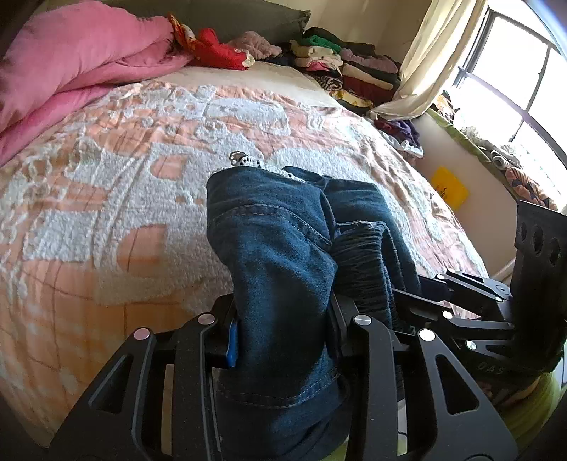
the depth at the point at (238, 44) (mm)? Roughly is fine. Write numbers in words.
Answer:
one thousand one hundred sixty-three millimetres
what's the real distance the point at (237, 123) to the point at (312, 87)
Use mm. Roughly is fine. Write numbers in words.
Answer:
eight hundred thirty-six millimetres
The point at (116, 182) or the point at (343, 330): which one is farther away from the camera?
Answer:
the point at (116, 182)
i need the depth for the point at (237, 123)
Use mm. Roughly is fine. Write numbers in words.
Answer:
three hundred sixty-three millimetres
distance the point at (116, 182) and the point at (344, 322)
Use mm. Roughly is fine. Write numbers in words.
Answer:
two hundred sixty-eight millimetres
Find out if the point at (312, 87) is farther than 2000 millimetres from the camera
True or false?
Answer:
false
